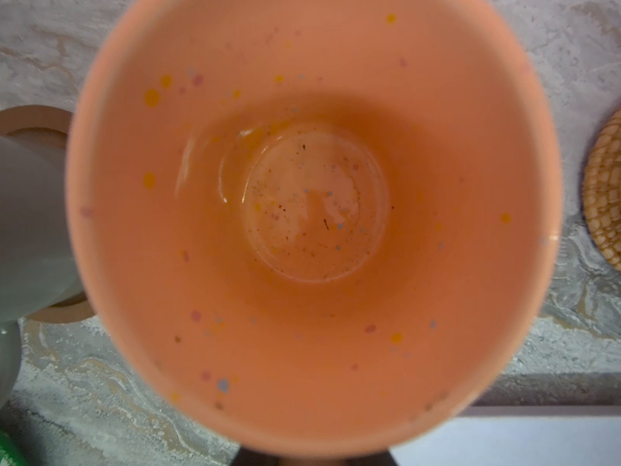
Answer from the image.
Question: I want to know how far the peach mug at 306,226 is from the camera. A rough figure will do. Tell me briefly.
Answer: Somewhere near 13 cm.

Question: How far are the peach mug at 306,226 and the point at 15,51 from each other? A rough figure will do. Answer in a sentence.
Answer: I'd say 18 cm.

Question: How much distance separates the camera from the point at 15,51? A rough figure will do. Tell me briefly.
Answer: Estimated at 14 cm.

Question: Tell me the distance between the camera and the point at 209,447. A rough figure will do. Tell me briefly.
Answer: 16 cm from the camera.

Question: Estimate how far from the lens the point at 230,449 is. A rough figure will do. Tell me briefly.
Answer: Close to 16 cm.

